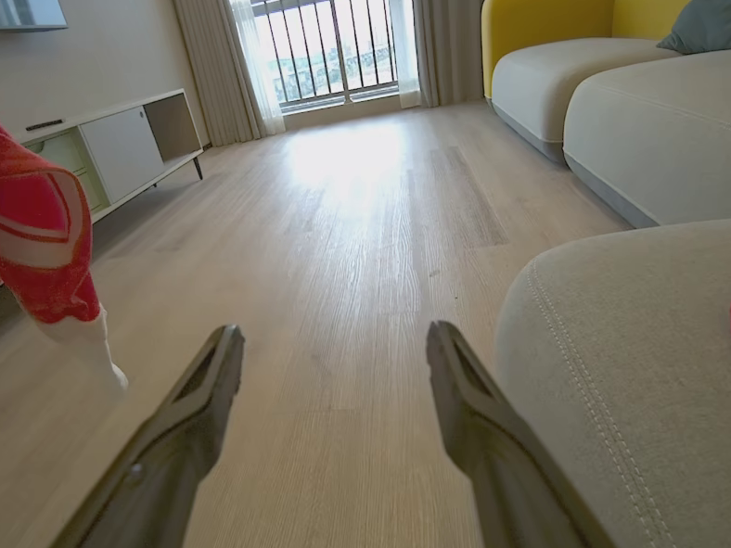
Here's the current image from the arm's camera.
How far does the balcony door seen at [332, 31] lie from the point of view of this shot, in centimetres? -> 347.1 centimetres
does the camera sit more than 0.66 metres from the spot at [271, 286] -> Yes
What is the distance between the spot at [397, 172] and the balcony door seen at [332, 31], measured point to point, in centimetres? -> 201.8 centimetres
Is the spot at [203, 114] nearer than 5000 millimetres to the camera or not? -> Yes
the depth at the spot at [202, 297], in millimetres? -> 1308 millimetres
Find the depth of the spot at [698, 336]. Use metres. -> 0.323 metres
